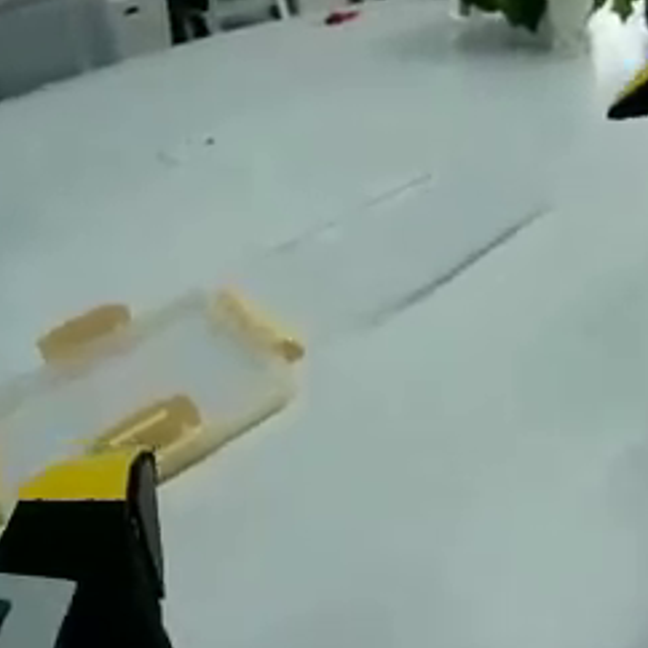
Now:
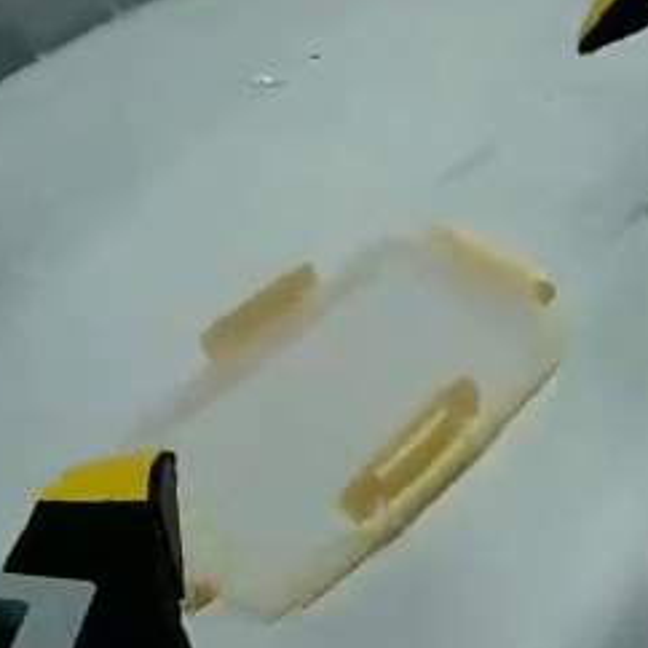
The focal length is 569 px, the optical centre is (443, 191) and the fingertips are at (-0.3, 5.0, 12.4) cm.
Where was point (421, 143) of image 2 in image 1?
[263, 222]
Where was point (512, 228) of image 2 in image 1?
[289, 298]
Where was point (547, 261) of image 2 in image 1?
[306, 327]
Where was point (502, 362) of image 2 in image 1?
[240, 398]
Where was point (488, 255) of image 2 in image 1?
[250, 317]
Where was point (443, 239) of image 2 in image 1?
[226, 300]
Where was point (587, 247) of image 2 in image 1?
[351, 320]
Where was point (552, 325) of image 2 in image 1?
[291, 376]
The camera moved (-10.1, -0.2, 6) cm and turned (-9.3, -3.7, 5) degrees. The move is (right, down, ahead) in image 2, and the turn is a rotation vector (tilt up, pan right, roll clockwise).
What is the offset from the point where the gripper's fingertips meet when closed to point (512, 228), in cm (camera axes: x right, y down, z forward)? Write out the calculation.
In image 1: (289, 298)
Lens distortion: small
With the camera's turn undone = (289, 298) rotated by (9.3, 3.7, -5) degrees = (336, 215)
Shift in x = 336 - 512 = -176 px
Pixels from centre = 336 - 443 = -107 px
Depth = (focal length * move right - pixels from centre * move ahead) / shift = (569 * (-10.1) - (-107) * 6) / (-176) = (-5746.9 - (-642)) / (-176) = -5104.9 / (-176) = 29.0 cm
Right of the camera = (x - centre x) * depth / focal length = (512 - 443) * 29.0 / 569 = 3.5 cm
Down from the camera = (y - centre y) * depth / focal length = (228 - 191) * 29.0 / 569 = 1.9 cm
From the fingertips = (right, down, depth) - fingertips = (3.5, 1.9, 29.0) - (-0.3, 5.0, 12.4) = (3.8, -3.1, 16.6) cm
Is that point where the fingertips would close? no
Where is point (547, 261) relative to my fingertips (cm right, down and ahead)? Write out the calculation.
In image 1: (306, 327)
Lens distortion: small
With the camera's turn undone = (306, 327) rotated by (9.3, 3.7, -5) degrees = (355, 241)
Shift in x = 355 - 547 = -192 px
Pixels from centre = 355 - 443 = -88 px
Depth = (focal length * move right - pixels from centre * move ahead) / shift = (569 * (-10.1) - (-88) * 6) / (-192) = (-5746.9 - (-528)) / (-192) = -5218.9 / (-192) = 27.2 cm
Right of the camera = (x - centre x) * depth / focal length = (547 - 443) * 27.2 / 569 = 5.0 cm
Down from the camera = (y - centre y) * depth / focal length = (261 - 191) * 27.2 / 569 = 3.3 cm
From the fingertips = (right, down, depth) - fingertips = (5.0, 3.3, 27.2) - (-0.3, 5.0, 12.4) = (5.3, -1.7, 14.8) cm
Is that point where the fingertips would close? no
